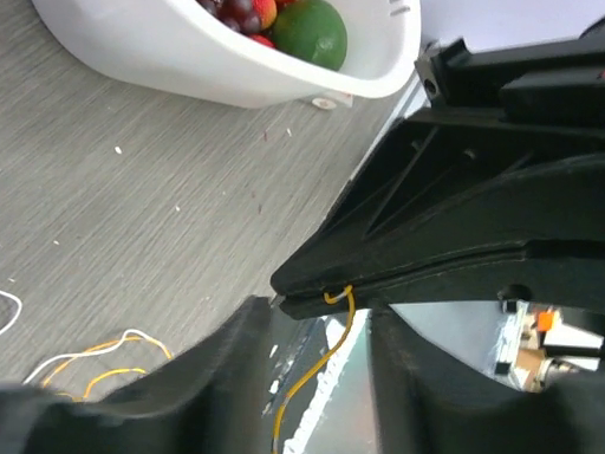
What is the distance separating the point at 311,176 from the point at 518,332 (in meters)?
0.669

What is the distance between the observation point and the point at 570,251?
0.115 m

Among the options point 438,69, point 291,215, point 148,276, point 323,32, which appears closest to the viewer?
point 438,69

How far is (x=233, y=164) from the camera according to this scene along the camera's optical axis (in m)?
0.425

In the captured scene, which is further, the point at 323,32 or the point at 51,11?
the point at 323,32

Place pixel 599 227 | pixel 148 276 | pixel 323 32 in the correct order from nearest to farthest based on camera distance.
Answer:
pixel 599 227
pixel 148 276
pixel 323 32

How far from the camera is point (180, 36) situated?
0.251m

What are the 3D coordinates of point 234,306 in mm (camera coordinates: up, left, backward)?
(-71, 59, -410)

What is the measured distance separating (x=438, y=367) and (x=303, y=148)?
42.8 centimetres

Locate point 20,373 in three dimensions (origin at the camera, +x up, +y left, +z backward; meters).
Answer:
(-0.089, 0.172, -0.286)

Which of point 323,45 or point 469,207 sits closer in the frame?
point 469,207

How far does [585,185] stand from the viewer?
0.099 m

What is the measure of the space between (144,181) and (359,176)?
0.771 feet

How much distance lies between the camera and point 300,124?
0.497 m

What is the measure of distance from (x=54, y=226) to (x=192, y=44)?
15.1cm

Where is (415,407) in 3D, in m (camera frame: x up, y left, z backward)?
(-0.028, -0.017, -0.070)

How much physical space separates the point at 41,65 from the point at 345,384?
405 millimetres

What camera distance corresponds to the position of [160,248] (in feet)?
1.192

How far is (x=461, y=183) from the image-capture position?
146mm

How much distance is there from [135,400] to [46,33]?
328 millimetres

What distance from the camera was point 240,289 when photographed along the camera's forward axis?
1.366ft

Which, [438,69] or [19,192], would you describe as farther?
[19,192]

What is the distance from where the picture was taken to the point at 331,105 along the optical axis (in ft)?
1.708
